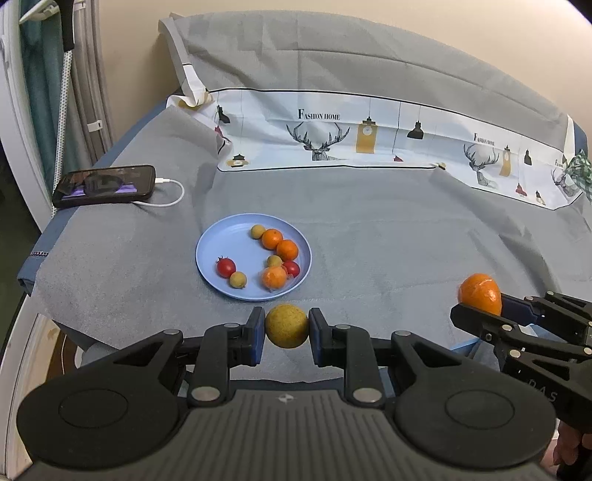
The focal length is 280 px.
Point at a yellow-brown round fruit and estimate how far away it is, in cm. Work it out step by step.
Location: (286, 321)
Edge pixels: (286, 304), (286, 348)
Size in the image = 348 - 304 = 44 px
Actual size ≈ 2.2 cm
Depth = focal length × actual size / size in the image = 280 × 2.2 / 44 = 14.0 cm
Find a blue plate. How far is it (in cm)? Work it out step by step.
Location: (226, 238)
Edge pixels: (195, 257), (311, 257)
Size in the image = 311 - 195 = 116 px
Actual size ≈ 19.5 cm
Depth = focal length × actual size / size in the image = 280 × 19.5 / 116 = 47.1 cm
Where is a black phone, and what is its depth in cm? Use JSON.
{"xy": [114, 184], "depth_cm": 32.6}
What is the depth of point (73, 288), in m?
0.225
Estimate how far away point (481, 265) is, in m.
0.521
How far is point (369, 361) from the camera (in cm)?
7.6
